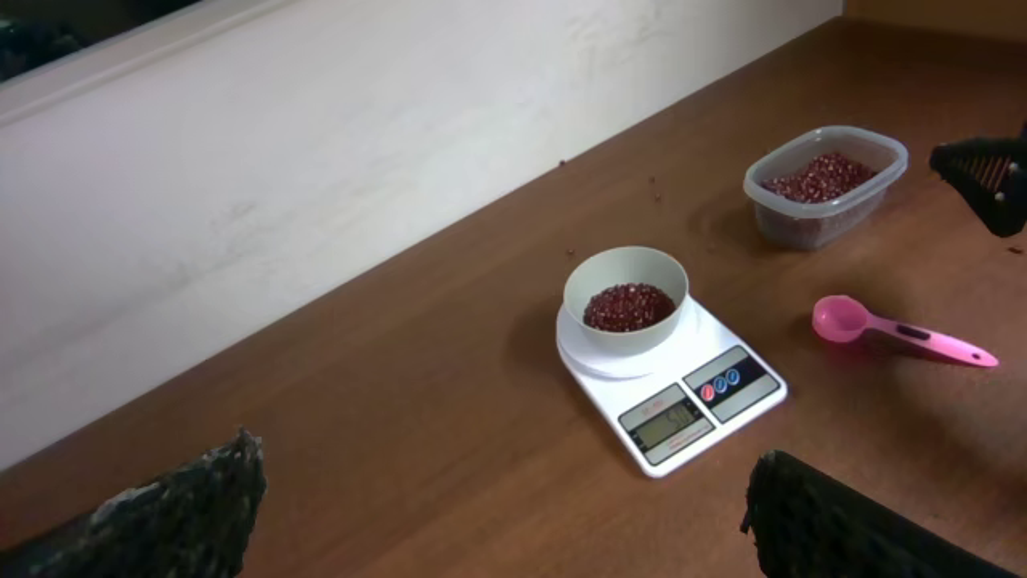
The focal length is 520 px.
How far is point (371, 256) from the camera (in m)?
0.796
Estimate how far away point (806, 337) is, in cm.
51.7
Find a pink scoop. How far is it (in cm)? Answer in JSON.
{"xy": [843, 318], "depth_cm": 50.0}
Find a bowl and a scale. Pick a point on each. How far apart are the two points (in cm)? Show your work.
Bowl: pixel (621, 265), depth ≈ 55.6 cm
Scale: pixel (676, 394), depth ≈ 48.7 cm
Difference in the image plane ≈ 12.9 cm
Depth difference = 55.6 - 48.7 = 6.9 cm
Total distance = √(difference in the image plane² + depth difference²) = √(12.9² + 6.9²) = 14.6 cm
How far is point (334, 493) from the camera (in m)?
0.533
